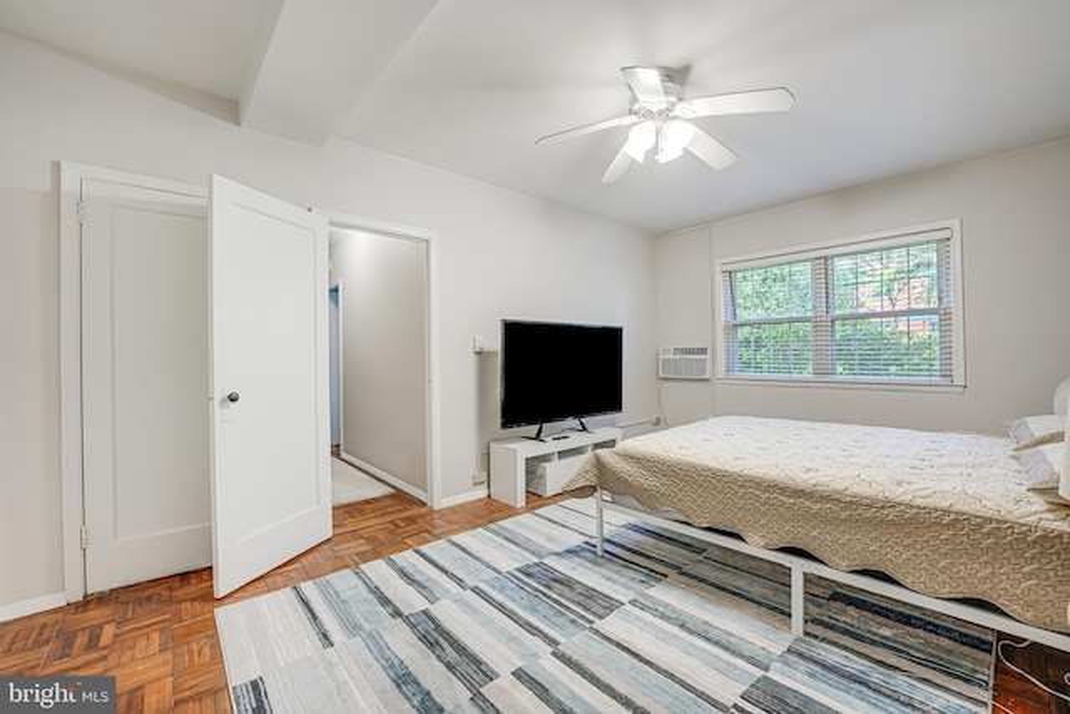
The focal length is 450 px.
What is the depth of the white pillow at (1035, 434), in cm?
200.8
